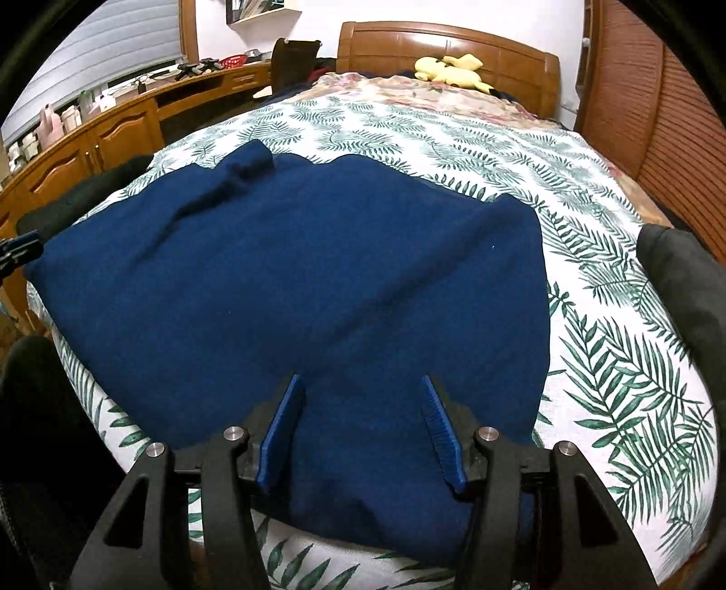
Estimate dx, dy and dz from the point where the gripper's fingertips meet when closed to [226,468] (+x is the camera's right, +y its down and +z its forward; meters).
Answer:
(-0.035, 0.007, -0.070)

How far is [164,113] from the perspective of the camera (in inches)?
35.23

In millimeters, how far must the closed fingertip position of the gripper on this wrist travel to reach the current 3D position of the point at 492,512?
90

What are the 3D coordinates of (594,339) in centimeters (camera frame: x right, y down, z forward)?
(20.8, 3.1, 18.1)

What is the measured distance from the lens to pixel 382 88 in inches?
42.03

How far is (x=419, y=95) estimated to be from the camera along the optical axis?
3.473 ft

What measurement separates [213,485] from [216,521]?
0.47 inches

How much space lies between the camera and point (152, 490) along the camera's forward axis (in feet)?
0.146

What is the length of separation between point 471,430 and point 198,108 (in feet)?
5.703

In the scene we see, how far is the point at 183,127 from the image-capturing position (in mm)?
1051

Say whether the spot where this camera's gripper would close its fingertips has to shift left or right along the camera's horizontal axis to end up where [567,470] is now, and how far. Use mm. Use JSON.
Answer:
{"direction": "right", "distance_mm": 57}

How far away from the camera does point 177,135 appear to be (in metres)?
1.040

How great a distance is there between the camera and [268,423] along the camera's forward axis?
0.081 m

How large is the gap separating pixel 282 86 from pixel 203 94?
0.461 metres

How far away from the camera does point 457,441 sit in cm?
7.3

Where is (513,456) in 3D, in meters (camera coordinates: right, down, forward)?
(0.043, 0.042, 0.061)

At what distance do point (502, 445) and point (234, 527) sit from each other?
73mm

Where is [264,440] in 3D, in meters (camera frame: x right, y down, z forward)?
(-0.027, 0.040, 0.073)

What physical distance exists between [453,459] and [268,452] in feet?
0.172

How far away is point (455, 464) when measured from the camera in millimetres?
66
